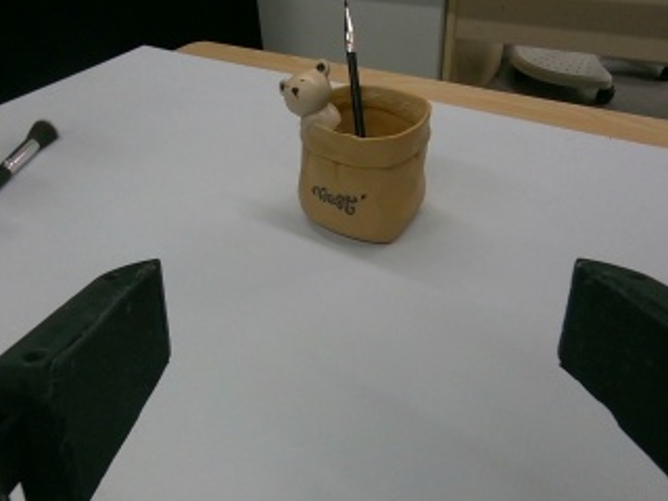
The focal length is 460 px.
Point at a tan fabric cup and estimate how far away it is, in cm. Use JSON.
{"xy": [362, 176], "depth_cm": 26.0}
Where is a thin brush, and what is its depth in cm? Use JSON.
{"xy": [42, 136], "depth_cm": 43.5}
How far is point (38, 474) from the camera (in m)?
0.062
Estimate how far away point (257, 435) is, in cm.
20.5
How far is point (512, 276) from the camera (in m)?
0.263
